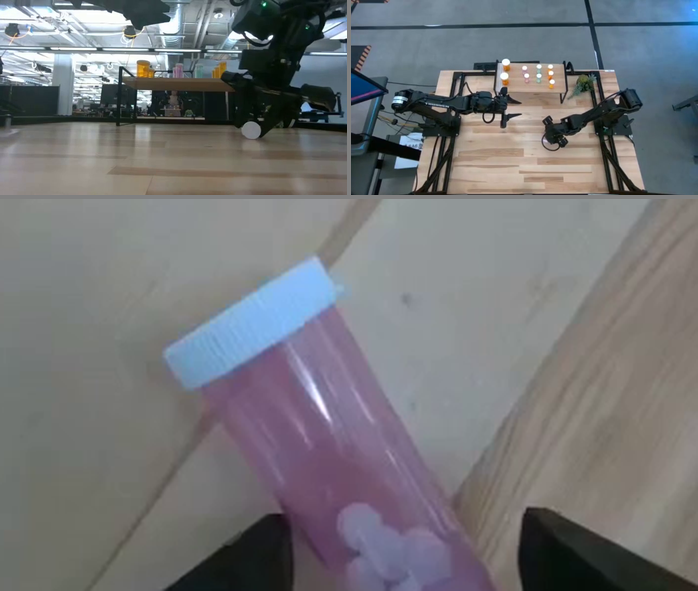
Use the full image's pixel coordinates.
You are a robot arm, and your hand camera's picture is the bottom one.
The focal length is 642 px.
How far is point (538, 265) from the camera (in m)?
0.123
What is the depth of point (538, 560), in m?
0.094
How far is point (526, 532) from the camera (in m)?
0.101
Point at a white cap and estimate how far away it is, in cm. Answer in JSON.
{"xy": [248, 322], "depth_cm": 8.0}
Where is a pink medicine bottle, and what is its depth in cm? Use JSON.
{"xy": [340, 491], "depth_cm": 9.6}
